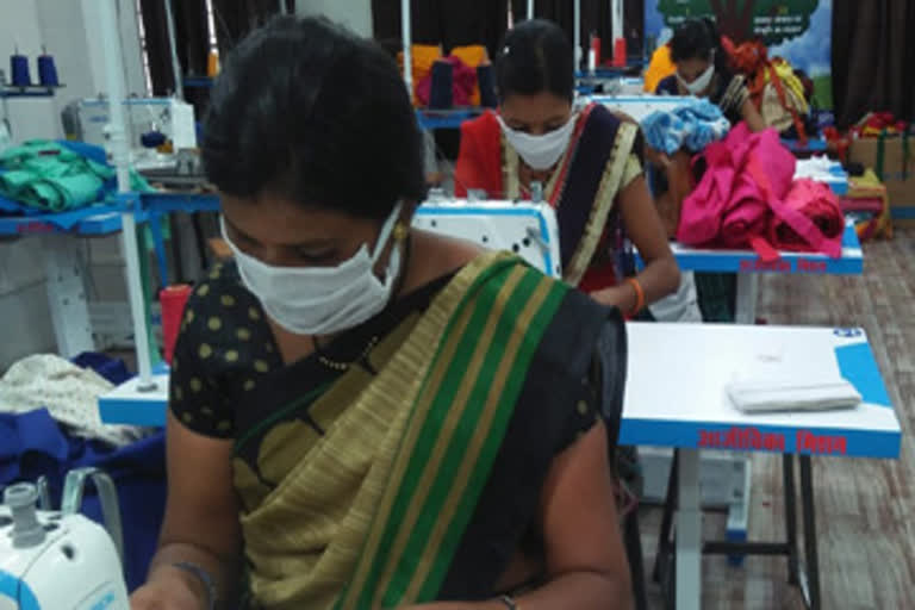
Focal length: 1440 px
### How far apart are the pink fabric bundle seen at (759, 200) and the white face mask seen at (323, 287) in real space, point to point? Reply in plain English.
Measured in 3D, the distance from the pink fabric bundle seen at (759, 200) to the white face mask seen at (323, 287) is 1.37 m.

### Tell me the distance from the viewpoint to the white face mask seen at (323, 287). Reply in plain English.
Seen from the camera, the white face mask seen at (323, 287) lies at a depth of 1.42 m.

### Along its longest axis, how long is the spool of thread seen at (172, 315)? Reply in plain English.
The true length of the spool of thread seen at (172, 315), not its pixel size, is 0.10 m.

